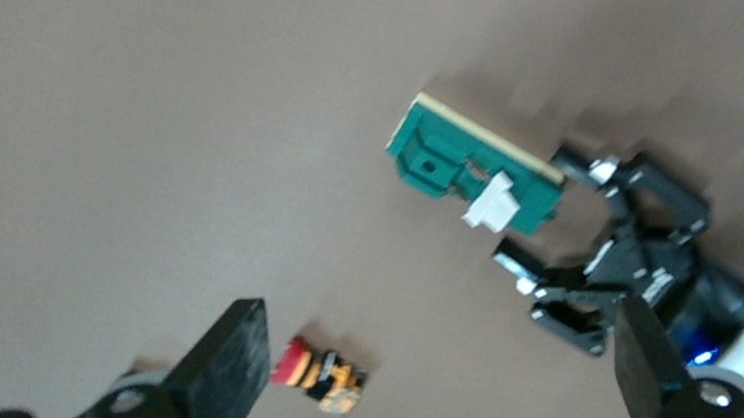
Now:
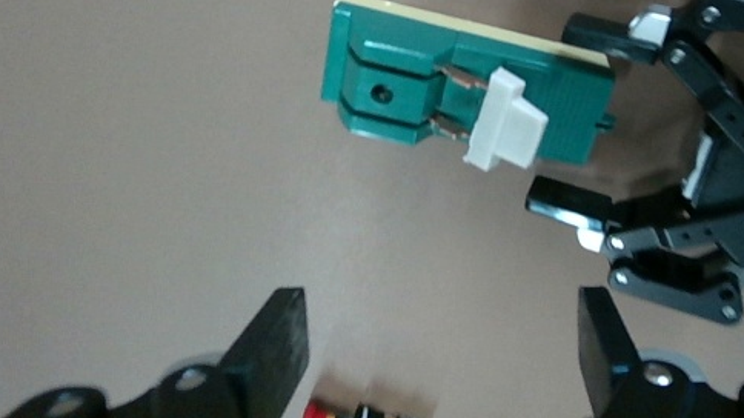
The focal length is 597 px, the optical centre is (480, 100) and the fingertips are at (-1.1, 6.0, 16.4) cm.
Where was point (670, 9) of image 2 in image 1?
[619, 162]
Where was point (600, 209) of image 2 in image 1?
[537, 269]
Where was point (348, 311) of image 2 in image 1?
[342, 284]
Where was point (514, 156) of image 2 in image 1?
[493, 223]
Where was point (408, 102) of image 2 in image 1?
[442, 175]
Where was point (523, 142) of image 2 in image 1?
[501, 216]
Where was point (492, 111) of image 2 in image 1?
[489, 194]
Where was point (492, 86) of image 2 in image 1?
[494, 181]
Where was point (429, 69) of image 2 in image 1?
[460, 161]
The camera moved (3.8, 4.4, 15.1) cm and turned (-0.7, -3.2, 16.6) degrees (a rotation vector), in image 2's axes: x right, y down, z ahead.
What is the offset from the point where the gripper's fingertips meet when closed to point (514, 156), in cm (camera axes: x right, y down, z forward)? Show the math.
Same point in image 1: (493, 223)
Lens distortion: small
Corrected for the turn = (493, 223) rotated by (0.7, 3.2, -16.6) degrees = (560, 202)
Parallax in x = 560 − 514 = 46 px
Pixels from centre = 560 − 480 = 80 px
Depth = (focal length × move right − pixels from centre × move ahead) / parallax = (597 × 3.8 − 80 × 15.1) / 46 = (2268.6 − 1208) / 46 = 1060.6 / 46 = 23.1 cm
Right of the camera = (x − centre x) × depth / focal length = (514 − 480) × 23.1 / 597 = 1.3 cm
Down from the camera = (y − centre y) × depth / focal length = (156 − 100) × 23.1 / 597 = 2.2 cm
Offset = (right, down, depth) − fingertips = (1.3, 2.2, 23.1) − (-1.1, 6.0, 16.4) = (2.4, -3.8, 6.7) cm
Between the fingers? no
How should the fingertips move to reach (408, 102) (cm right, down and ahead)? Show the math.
Same point in image 1: (442, 175)
Lens distortion: small
Corrected for the turn = (442, 175) rotated by (0.7, 3.2, -16.6) degrees = (497, 171)
Parallax in x = 497 − 408 = 89 px
Pixels from centre = 497 − 480 = 17 px
Depth = (focal length × move right − pixels from centre × move ahead) / parallax = (597 × 3.8 − 17 × 15.1) / 89 = (2268.6 − 256.7) / 89 = 2011.9 / 89 = 22.6 cm
Right of the camera = (x − centre x) × depth / focal length = (408 − 480) × 22.6 / 597 = -2.7 cm
Down from the camera = (y − centre y) × depth / focal length = (102 − 100) × 22.6 / 597 = 0.1 cm
Offset = (right, down, depth) − fingertips = (-2.7, 0.1, 22.6) − (-1.1, 6.0, 16.4) = (-1.6, -5.9, 6.2) cm
Between the fingers? no
